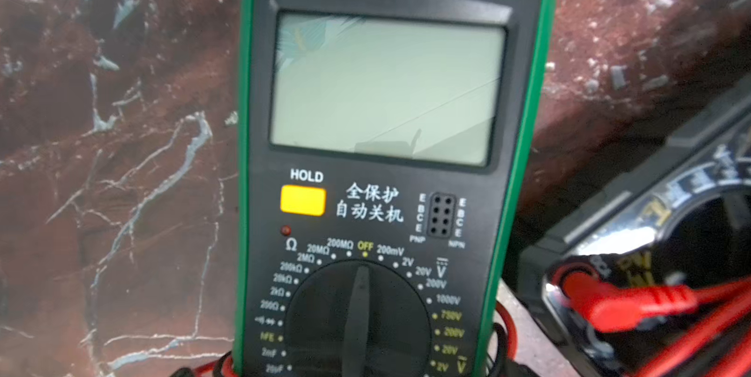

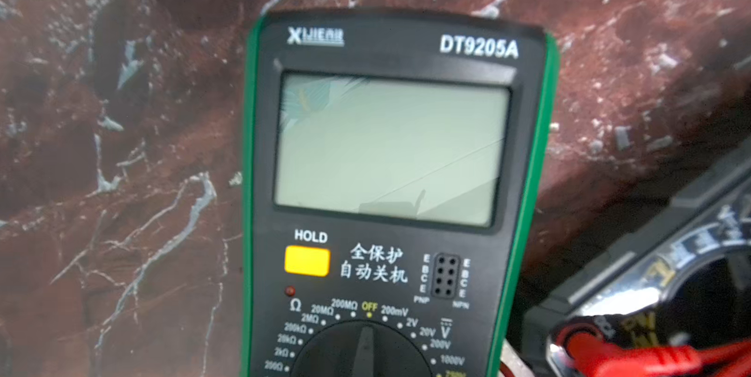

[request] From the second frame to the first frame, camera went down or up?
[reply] Down
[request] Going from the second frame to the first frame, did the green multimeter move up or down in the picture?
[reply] Up
